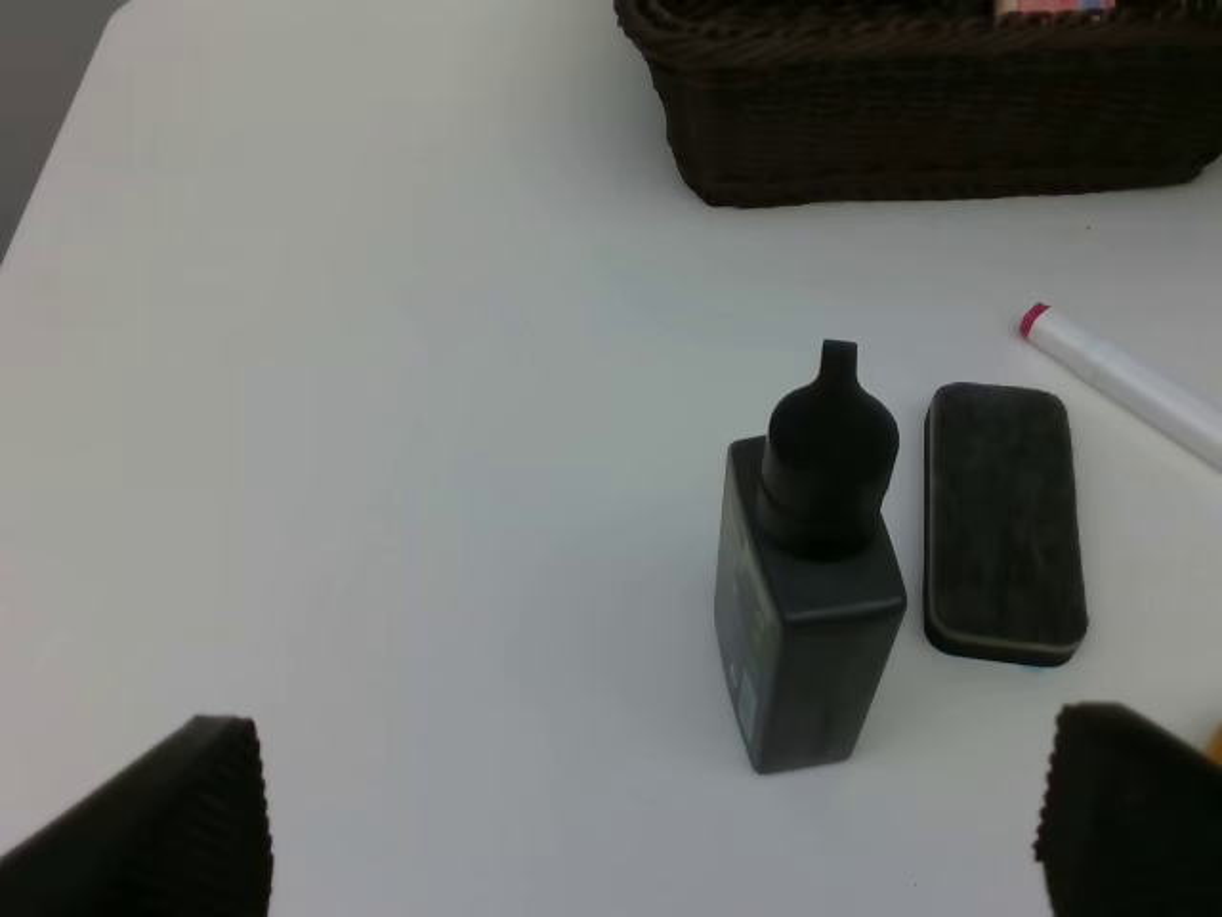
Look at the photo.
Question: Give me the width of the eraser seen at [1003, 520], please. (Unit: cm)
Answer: 5.2 cm

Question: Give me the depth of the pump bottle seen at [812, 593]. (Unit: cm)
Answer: 29.7 cm

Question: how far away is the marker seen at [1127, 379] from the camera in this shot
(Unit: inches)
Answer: 17.9 in

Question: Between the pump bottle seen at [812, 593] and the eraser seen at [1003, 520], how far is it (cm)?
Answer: 14.0 cm

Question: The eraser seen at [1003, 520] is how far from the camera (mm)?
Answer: 408 mm

